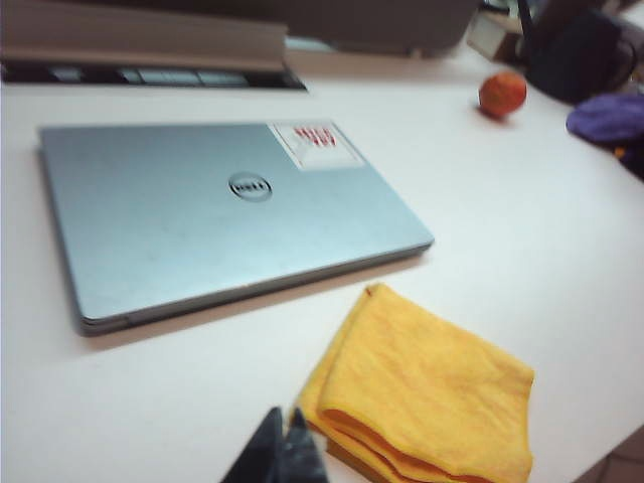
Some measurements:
Would the laptop be right of centre in a horizontally flipped copy of this image?
Answer:
Yes.
Reading the photo row by row from the top, which of the yellow rag or the laptop would you reach first?
Answer:
The laptop.
Which side of the laptop do I put my fingers on to slide it closer to the gripper, right or left, in the camera view?
Answer:
Left.
